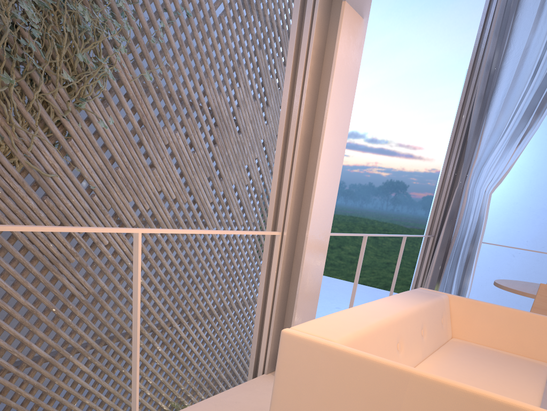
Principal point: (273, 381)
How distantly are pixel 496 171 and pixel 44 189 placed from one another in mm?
2524

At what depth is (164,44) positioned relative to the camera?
7.99 ft

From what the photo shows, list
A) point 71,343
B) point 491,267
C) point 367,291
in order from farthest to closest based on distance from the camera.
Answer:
point 367,291 > point 491,267 > point 71,343

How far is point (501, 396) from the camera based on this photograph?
704mm

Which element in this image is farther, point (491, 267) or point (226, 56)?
point (491, 267)

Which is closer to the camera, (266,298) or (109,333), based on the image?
(266,298)

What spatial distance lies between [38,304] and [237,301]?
207 centimetres

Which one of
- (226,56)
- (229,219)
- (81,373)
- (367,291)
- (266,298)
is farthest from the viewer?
(367,291)

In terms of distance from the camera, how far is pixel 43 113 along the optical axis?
2079 millimetres

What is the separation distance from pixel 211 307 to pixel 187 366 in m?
0.56

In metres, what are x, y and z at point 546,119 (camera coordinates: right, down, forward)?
(4.50, -4.33, 7.24)

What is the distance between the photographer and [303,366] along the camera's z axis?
88cm

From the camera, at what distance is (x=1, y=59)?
1.88 m

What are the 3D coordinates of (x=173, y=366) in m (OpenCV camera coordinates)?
(-0.82, -0.13, 3.61)

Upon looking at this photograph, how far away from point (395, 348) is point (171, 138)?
248cm

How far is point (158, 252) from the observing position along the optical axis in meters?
3.05

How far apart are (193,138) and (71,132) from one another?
1004mm

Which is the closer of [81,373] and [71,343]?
[71,343]

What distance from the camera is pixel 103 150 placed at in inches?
98.3

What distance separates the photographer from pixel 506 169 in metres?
2.59

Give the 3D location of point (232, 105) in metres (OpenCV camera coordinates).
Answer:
(-0.31, -2.08, 3.31)

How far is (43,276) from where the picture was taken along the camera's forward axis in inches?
91.7

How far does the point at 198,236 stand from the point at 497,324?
2.48 meters
